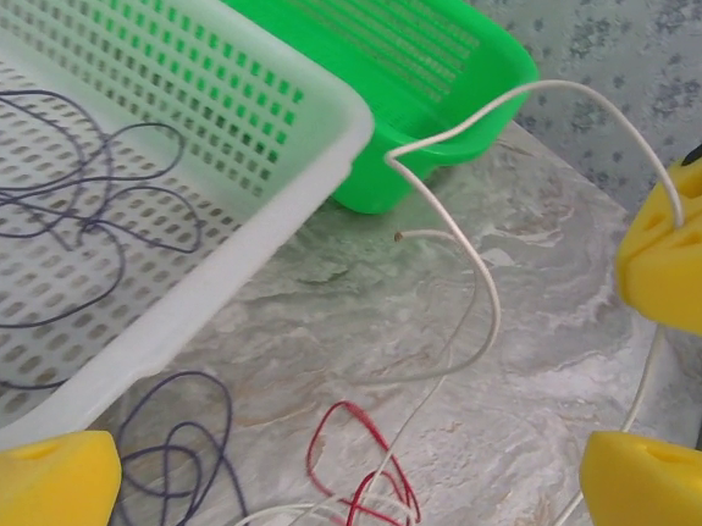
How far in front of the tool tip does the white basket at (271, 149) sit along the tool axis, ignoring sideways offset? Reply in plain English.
Looks like 9.5 inches.

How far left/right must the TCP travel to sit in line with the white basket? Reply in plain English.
Maybe 1.9 inches to the left.

